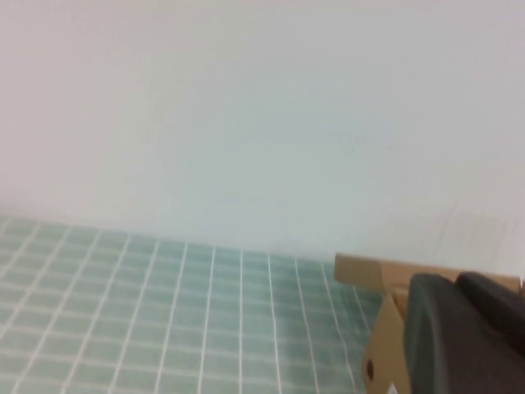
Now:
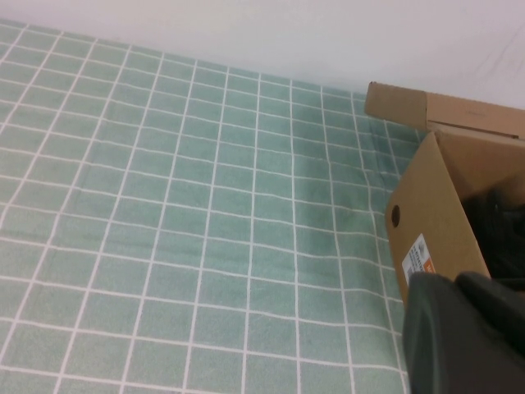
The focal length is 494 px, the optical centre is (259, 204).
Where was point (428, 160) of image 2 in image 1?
[387, 316]
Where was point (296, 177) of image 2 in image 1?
[278, 340]
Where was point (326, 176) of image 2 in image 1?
[306, 337]
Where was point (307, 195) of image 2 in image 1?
[289, 356]
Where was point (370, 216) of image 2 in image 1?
[348, 371]
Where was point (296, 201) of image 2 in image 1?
[280, 362]
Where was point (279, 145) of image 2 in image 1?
[261, 312]
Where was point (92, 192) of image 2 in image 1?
[95, 364]
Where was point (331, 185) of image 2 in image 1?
[311, 346]
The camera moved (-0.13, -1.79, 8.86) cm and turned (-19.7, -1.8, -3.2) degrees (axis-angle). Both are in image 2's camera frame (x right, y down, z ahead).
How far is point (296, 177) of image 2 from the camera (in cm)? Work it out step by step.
Match in image 1: (278, 340)
Lens distortion: small
With the camera's turn undone = (278, 340) rotated by (19.7, 1.8, 3.2) degrees = (290, 168)
Parallax in y = 168 - 177 = -9 px, too small to triangulate
Depth ≈ 58.3 cm
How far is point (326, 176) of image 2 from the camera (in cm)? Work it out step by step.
Match in image 1: (306, 337)
Lens distortion: small
With the camera's turn undone = (306, 337) rotated by (19.7, 1.8, 3.2) degrees = (317, 167)
Parallax in x = 317 - 326 = -9 px, too small to triangulate
Depth ≈ 59.5 cm
